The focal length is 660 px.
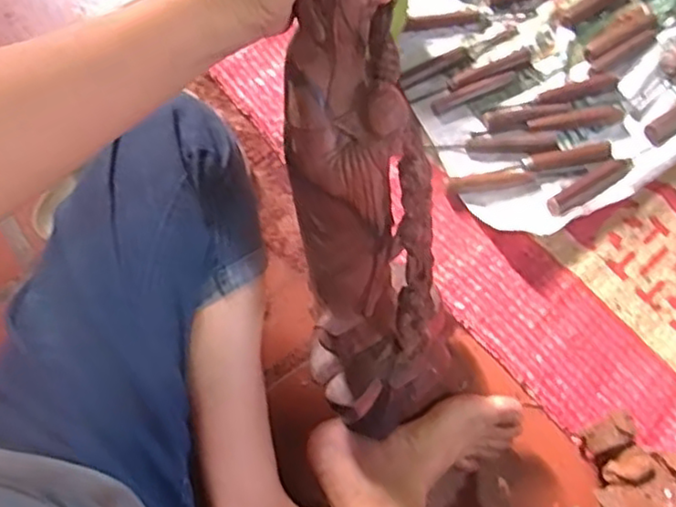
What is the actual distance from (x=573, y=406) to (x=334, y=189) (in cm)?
39.2

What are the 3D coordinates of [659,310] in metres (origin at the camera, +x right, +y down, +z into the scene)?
(0.338, 0.060, 0.679)

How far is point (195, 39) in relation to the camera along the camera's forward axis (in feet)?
1.135

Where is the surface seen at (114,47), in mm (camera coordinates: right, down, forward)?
(-111, -102, 336)

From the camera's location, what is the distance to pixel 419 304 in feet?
1.594

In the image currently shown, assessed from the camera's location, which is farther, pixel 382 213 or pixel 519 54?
pixel 519 54

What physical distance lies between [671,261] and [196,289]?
0.504m

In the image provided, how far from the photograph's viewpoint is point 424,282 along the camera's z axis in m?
0.500

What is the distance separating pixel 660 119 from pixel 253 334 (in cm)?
53.8

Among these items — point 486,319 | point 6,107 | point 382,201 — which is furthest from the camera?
point 486,319

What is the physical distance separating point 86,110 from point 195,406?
0.257m

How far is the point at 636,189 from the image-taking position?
71.1 centimetres

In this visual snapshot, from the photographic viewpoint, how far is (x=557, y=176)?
0.740m

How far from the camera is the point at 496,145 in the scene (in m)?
0.759

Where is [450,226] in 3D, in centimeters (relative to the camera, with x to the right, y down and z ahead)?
(12.6, -3.0, 73.4)

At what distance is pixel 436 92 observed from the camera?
0.785 meters

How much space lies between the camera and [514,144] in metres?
0.758

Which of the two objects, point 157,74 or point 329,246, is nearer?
point 157,74

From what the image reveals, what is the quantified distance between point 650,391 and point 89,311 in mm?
527

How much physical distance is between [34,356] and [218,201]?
17.3 centimetres

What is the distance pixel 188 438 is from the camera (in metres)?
0.513

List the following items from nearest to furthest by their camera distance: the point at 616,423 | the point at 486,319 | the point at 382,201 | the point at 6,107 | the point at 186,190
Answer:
the point at 6,107 < the point at 382,201 < the point at 186,190 < the point at 616,423 < the point at 486,319

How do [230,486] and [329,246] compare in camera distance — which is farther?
[230,486]
